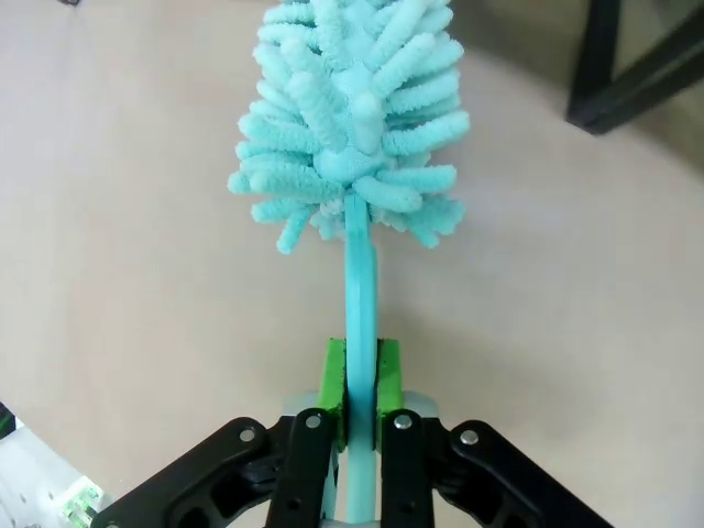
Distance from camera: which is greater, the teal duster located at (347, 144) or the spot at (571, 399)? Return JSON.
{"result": "spot at (571, 399)"}
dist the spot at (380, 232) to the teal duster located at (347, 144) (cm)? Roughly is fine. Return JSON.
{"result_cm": 11}
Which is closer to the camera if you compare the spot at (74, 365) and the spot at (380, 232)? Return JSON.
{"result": "spot at (380, 232)"}
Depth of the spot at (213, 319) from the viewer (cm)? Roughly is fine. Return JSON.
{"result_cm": 23}
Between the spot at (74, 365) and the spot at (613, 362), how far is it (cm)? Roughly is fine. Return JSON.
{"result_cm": 38}
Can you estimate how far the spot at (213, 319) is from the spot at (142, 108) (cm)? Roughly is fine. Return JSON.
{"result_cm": 15}
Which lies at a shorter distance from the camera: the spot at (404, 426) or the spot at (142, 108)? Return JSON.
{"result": "spot at (404, 426)"}
